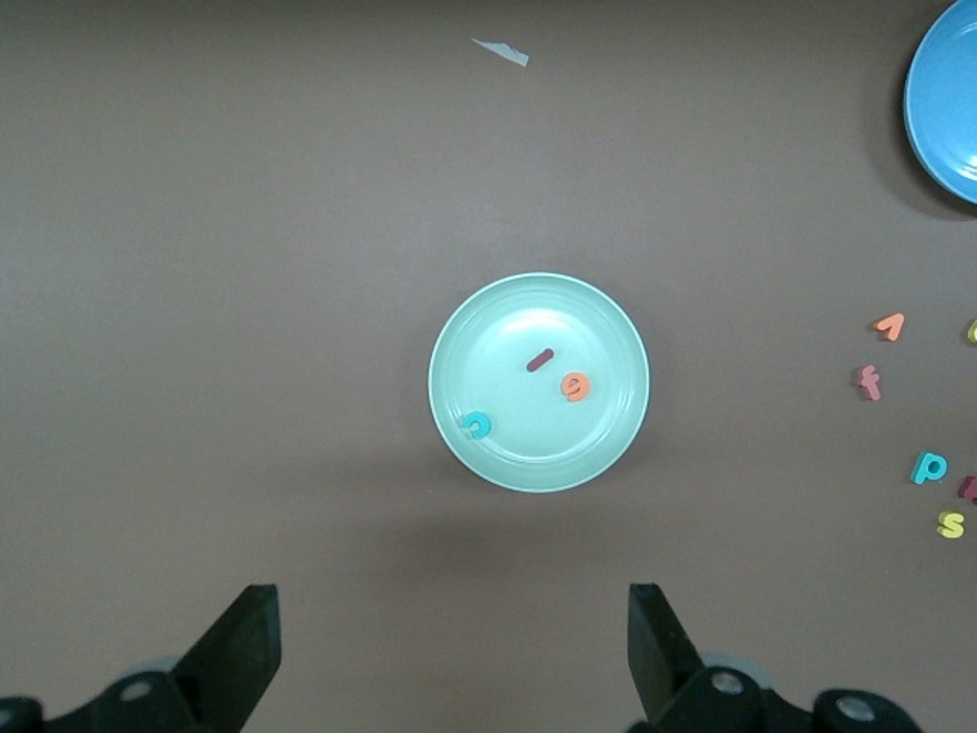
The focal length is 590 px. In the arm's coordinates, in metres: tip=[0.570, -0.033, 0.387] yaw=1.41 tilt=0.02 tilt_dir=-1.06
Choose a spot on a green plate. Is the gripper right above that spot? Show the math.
Green plate: at (603, 329)
Going straight down, the gripper lands at: (488, 399)
Gap right in the image: about 0.105 m
Gap up in the image: about 0.063 m
Image right, in the arm's axes = (cos(yaw), sin(yaw)) = (cos(1.41), sin(1.41)) = (0.160, 0.987)
Image up, in the arm's axes = (-sin(yaw), cos(yaw)) = (-0.987, 0.160)
Move = gap right * image right + gap up * image up = 0.105 * (0.160, 0.987) + 0.063 * (-0.987, 0.160) = (-0.045, 0.114) m
Target = tip + move = (0.570, -0.033) + (-0.045, 0.114) = (0.525, 0.081) m
Length of the move = sqrt((-0.045)^2 + 0.114^2) = 0.123 m
Lined up (within 0.02 m)? 0.123 >= 0.02, so no
